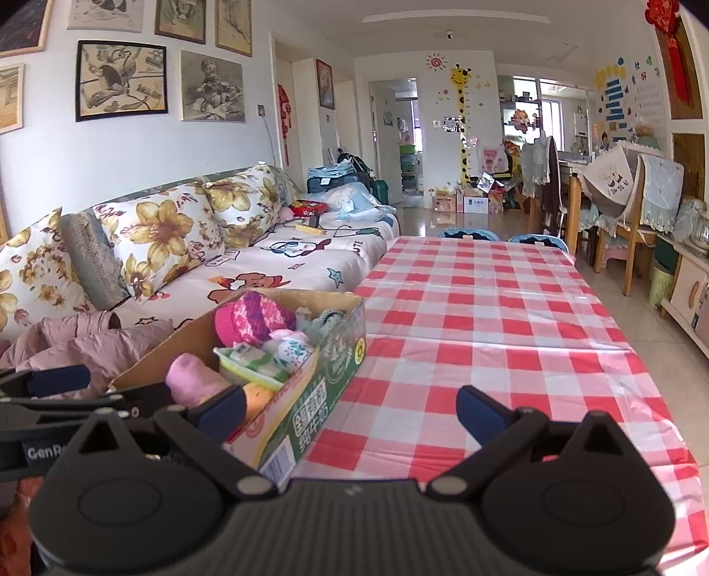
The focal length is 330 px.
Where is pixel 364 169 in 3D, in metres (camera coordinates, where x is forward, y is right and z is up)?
(2.888, 0.109, 1.328)

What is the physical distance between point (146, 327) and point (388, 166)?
14.449ft

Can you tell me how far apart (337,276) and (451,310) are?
0.568 meters

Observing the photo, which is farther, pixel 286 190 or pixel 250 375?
pixel 286 190

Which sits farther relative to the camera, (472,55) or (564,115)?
(564,115)

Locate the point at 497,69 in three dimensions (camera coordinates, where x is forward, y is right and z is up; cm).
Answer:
(325.4, 196.3, 329.0)

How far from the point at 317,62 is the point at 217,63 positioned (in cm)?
155.3

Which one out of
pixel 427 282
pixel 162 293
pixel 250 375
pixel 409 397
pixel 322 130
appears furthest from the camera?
pixel 322 130

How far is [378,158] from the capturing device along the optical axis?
406.0cm

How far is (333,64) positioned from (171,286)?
316.0cm

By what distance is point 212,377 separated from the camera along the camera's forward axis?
0.361 m

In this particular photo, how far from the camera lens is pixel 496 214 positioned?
3.661 meters

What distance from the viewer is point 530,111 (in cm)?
363.3

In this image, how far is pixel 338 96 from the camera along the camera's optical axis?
128.43 inches

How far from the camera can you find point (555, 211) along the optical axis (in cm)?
183.5

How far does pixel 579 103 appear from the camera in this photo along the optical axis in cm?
350.3

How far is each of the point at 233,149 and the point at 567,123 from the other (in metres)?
5.029

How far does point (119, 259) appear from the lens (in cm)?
90.1

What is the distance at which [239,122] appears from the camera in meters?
1.680

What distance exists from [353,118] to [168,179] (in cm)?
304.1

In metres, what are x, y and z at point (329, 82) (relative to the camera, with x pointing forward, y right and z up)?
(2.801, -0.234, 2.360)

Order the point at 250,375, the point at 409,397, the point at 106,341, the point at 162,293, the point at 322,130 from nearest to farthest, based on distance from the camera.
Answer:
the point at 250,375, the point at 409,397, the point at 106,341, the point at 162,293, the point at 322,130

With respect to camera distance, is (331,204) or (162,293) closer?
(162,293)
